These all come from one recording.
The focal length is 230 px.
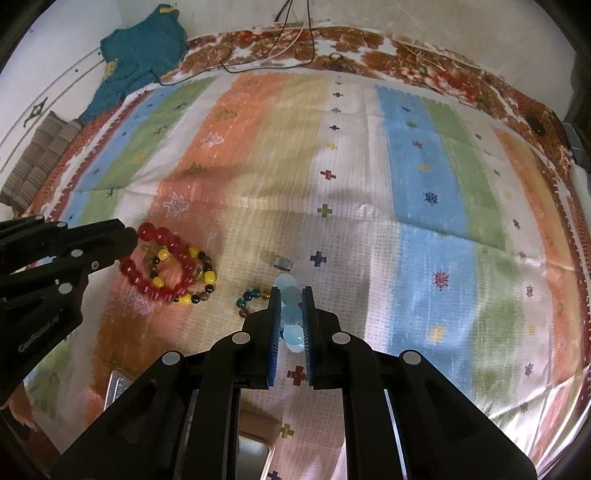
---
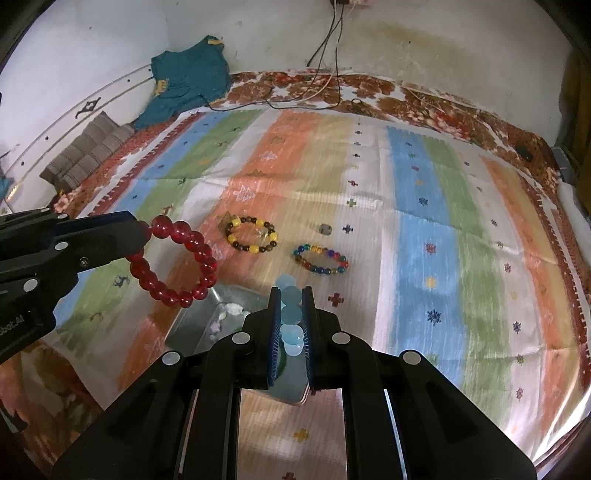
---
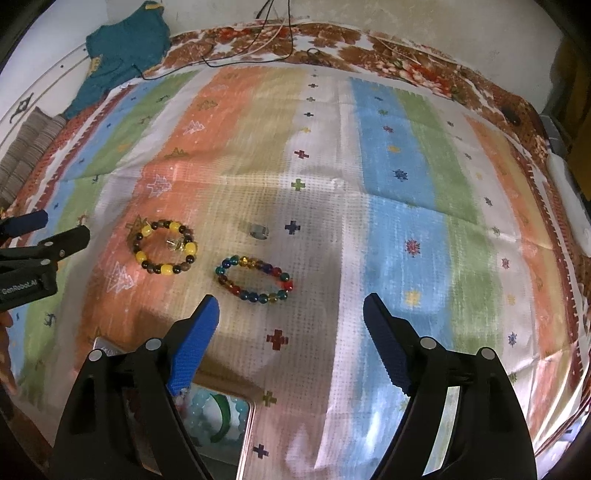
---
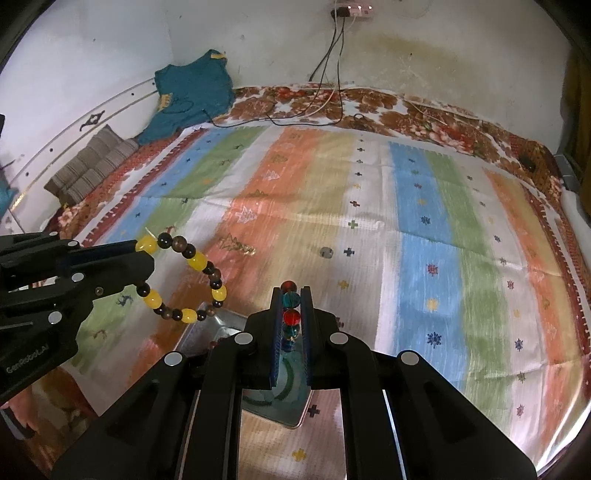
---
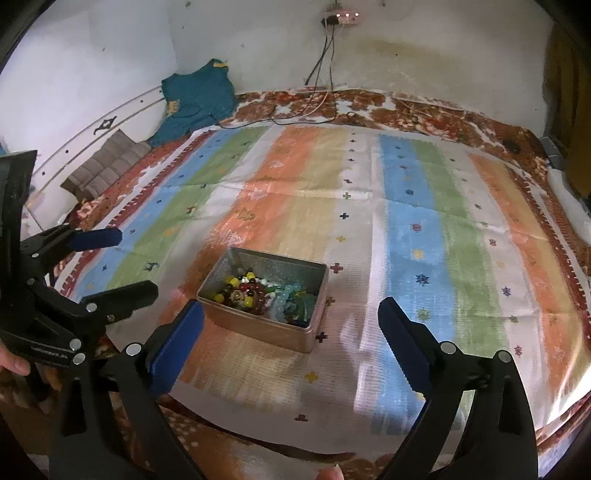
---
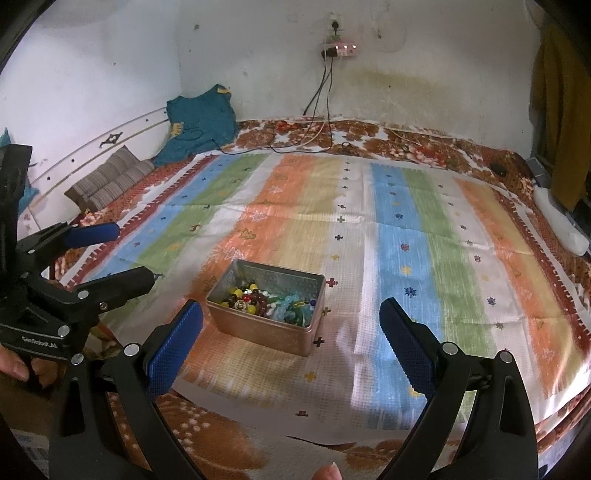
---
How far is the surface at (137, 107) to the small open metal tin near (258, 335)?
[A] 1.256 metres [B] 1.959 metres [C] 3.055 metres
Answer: A
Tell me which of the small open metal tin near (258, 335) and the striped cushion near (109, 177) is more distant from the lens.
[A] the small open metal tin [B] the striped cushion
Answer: B
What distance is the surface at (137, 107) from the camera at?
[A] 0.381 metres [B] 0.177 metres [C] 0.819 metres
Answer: C
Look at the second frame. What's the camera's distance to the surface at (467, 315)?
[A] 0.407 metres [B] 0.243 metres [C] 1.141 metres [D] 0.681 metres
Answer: B
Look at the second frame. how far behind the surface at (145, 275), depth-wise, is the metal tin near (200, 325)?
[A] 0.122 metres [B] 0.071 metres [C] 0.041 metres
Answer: A
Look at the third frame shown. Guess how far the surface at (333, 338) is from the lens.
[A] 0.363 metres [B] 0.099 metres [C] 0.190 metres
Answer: C
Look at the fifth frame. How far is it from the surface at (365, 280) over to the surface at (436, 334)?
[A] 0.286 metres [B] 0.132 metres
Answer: B
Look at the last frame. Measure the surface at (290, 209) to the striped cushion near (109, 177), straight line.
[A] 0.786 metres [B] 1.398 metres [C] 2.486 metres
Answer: A
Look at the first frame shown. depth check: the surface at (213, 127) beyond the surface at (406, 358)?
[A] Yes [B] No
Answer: A
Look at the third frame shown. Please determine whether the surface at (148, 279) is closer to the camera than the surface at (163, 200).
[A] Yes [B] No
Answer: A
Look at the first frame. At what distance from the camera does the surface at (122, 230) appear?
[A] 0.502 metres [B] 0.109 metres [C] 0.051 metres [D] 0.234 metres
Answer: B
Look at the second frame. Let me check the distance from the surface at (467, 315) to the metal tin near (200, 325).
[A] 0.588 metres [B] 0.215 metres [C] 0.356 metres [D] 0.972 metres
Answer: C
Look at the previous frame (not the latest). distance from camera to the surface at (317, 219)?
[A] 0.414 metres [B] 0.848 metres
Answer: A
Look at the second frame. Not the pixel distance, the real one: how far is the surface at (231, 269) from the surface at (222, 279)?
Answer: 0.019 metres
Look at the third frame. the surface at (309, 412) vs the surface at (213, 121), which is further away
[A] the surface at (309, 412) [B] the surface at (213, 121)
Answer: B
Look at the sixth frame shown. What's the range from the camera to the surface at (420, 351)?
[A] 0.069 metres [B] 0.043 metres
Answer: A
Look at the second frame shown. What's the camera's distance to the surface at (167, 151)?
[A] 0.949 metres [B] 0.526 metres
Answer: B
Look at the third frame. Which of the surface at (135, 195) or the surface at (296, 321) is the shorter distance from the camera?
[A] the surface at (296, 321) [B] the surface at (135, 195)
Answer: A
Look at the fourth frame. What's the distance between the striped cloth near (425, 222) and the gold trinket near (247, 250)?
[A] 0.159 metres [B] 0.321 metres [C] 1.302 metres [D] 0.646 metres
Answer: B
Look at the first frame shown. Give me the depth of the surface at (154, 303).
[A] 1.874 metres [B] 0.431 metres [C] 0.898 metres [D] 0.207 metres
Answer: D
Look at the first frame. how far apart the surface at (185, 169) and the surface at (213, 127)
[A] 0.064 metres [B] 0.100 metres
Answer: B
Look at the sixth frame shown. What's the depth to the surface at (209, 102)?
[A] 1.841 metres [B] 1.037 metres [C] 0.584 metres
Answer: B
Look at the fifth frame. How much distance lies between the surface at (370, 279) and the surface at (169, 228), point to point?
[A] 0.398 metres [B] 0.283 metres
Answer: A
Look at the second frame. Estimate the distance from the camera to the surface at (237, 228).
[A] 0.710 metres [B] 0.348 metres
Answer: B
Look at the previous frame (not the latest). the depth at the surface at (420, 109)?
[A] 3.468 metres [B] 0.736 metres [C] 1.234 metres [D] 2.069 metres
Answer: B
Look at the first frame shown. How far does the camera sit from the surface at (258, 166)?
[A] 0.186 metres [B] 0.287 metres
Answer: B
